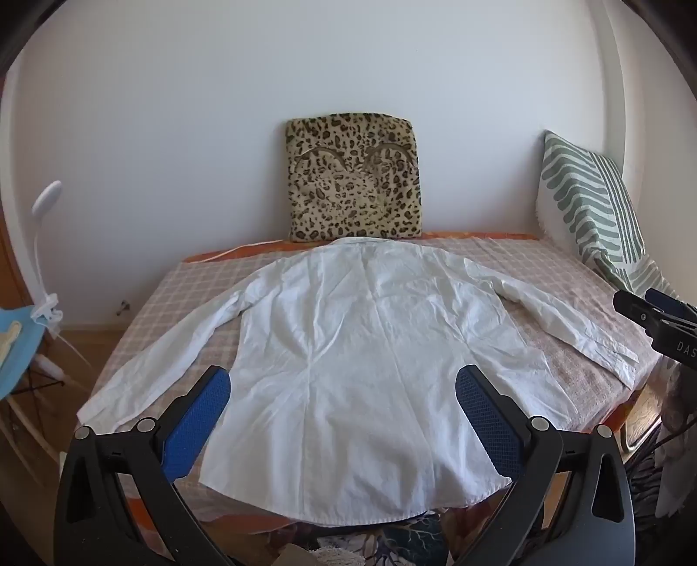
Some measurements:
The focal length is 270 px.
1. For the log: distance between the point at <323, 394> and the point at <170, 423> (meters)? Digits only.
0.242
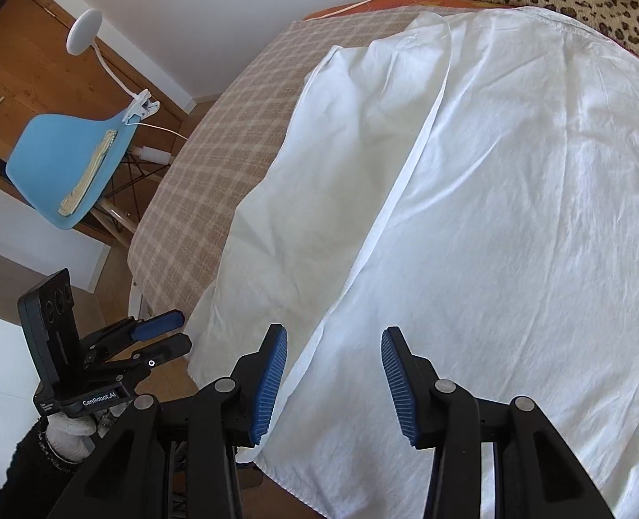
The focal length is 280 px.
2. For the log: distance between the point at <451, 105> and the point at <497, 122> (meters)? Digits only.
0.039
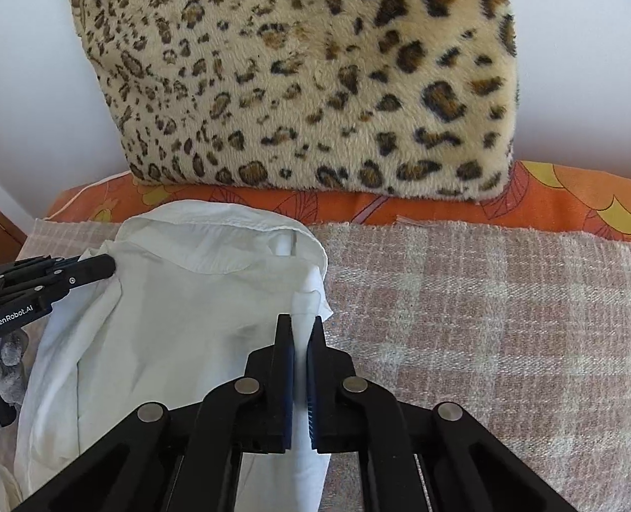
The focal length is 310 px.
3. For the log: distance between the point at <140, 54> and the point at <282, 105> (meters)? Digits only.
0.142
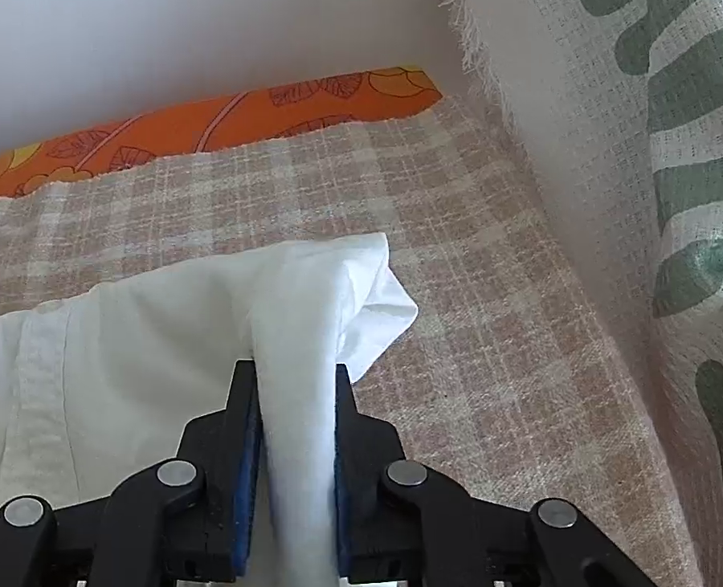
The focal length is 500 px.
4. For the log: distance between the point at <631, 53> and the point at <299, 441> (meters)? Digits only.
0.271
